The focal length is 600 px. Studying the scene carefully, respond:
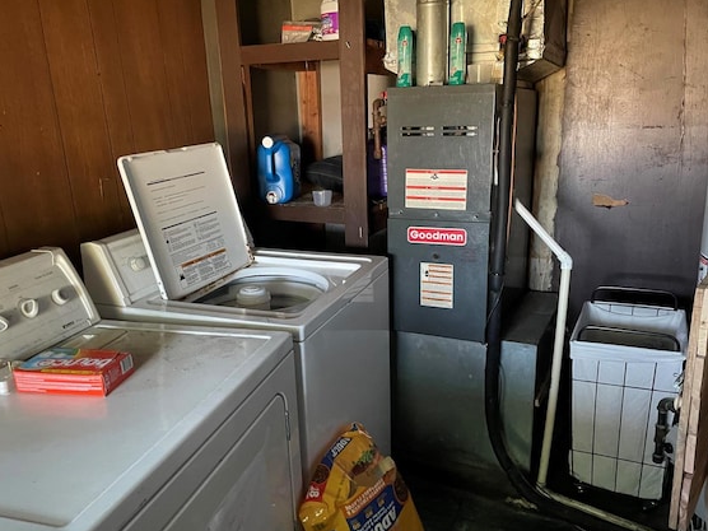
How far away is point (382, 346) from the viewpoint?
2061 mm

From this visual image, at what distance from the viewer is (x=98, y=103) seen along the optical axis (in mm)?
1835

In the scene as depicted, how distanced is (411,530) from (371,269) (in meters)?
0.79

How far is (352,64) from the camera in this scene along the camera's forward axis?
2.05 meters

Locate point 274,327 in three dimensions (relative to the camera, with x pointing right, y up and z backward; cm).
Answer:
(-19, -15, -147)

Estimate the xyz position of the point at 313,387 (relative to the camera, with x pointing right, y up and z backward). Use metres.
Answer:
(-0.10, -0.31, -1.52)

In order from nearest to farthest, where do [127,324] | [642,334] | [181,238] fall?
[127,324], [181,238], [642,334]

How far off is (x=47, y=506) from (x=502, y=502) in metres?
1.78

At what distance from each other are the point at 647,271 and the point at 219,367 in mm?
2005

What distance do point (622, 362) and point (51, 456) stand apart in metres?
1.80

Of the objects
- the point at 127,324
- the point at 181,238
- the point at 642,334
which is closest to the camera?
the point at 127,324

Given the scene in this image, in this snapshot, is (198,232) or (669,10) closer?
(198,232)

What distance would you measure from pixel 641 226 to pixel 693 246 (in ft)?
0.71

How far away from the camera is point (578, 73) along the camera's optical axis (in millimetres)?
2458

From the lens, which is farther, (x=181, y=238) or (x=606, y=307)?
(x=606, y=307)

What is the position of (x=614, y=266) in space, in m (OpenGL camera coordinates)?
(1.12, -0.01, -2.58)

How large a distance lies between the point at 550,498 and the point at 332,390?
3.40 feet

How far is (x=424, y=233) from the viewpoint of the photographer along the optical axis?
6.66 ft

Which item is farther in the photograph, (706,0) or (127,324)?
(706,0)

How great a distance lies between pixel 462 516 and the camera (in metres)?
2.16

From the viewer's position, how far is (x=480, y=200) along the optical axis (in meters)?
1.91

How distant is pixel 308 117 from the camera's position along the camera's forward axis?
2726 mm

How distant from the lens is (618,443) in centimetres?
216
